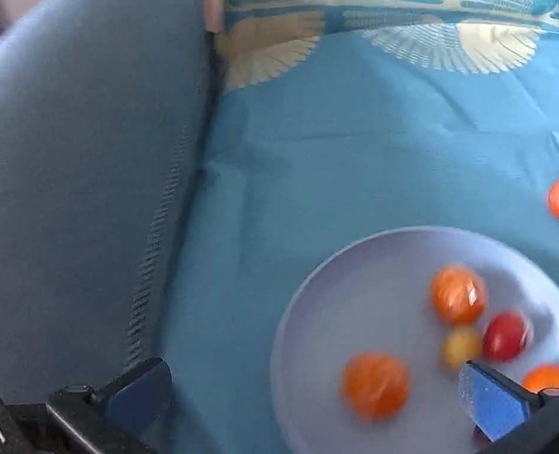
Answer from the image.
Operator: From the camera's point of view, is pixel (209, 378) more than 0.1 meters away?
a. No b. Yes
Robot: b. Yes
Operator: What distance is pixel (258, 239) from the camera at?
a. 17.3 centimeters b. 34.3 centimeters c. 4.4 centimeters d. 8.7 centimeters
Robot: b. 34.3 centimeters
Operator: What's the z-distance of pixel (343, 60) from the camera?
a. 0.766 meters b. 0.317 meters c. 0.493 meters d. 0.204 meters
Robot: c. 0.493 meters
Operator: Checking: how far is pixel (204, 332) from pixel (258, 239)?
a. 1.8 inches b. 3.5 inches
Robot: b. 3.5 inches
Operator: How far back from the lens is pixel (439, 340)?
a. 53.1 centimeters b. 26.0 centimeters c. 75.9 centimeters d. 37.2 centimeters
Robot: b. 26.0 centimeters
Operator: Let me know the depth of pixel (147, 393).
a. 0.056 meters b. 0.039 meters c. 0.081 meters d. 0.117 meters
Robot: d. 0.117 meters
